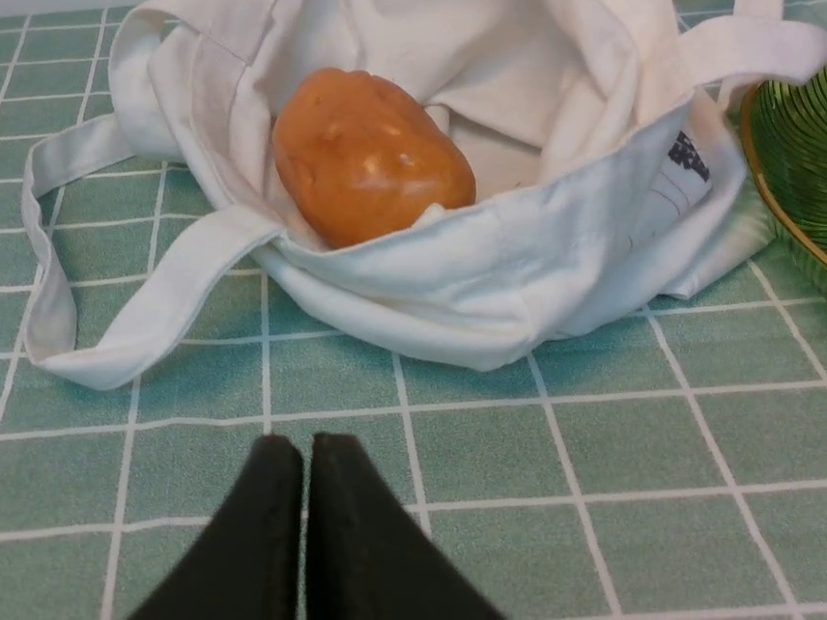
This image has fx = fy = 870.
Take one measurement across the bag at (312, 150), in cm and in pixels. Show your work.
Actual size ≈ 29.0 cm
Opposite edges: (30, 165), (730, 129)
Apparent size = √((730 − 30)² + (165 − 129)²) = 701 px
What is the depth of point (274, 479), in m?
0.100
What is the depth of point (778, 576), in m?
0.245
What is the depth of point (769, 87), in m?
0.366
